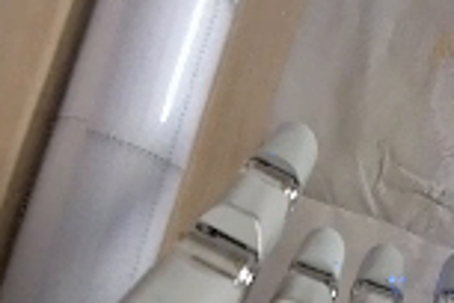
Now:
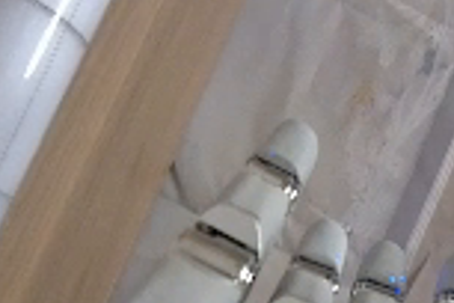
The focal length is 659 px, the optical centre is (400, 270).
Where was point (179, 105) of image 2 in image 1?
[266, 82]
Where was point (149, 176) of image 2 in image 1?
[245, 157]
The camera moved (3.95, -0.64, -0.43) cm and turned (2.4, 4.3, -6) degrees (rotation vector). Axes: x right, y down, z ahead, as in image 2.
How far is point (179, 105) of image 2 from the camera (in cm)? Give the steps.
Same point in image 1: (266, 82)
Lens distortion: small, but non-square pixels can throw off triangulation
Estimated depth ≈ 46.3 cm
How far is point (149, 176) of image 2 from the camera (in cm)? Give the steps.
Same point in image 1: (245, 157)
Lens distortion: small, but non-square pixels can throw off triangulation
Estimated depth ≈ 45.9 cm
